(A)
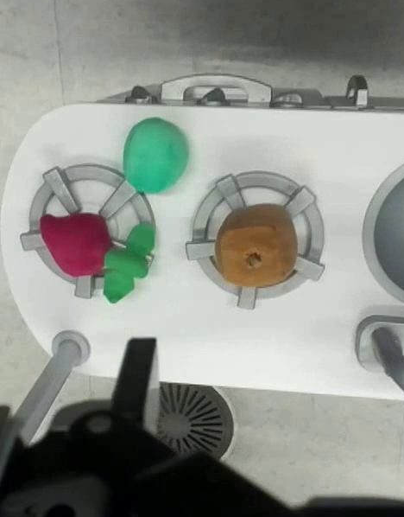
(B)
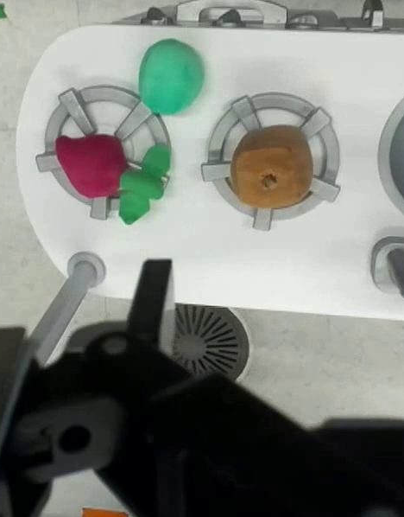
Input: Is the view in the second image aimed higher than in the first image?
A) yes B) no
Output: B
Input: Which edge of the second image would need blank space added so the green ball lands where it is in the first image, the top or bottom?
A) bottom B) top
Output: B
